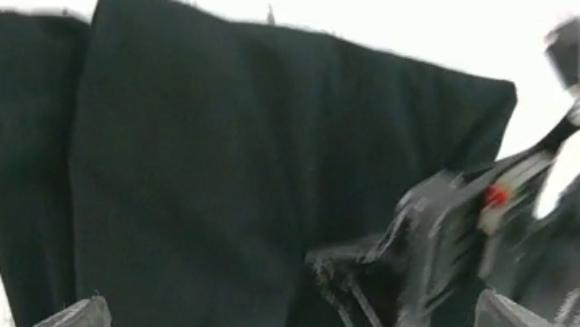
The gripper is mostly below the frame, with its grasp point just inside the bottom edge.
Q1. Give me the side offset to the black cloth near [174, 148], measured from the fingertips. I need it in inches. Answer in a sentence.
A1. The horizontal offset in the image from the tool tip to the black cloth near [174, 148] is 2.1in left.

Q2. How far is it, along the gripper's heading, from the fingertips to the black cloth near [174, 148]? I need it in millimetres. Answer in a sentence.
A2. Looking down the gripper's axis, the fingertips are behind the black cloth near [174, 148] by 129mm.

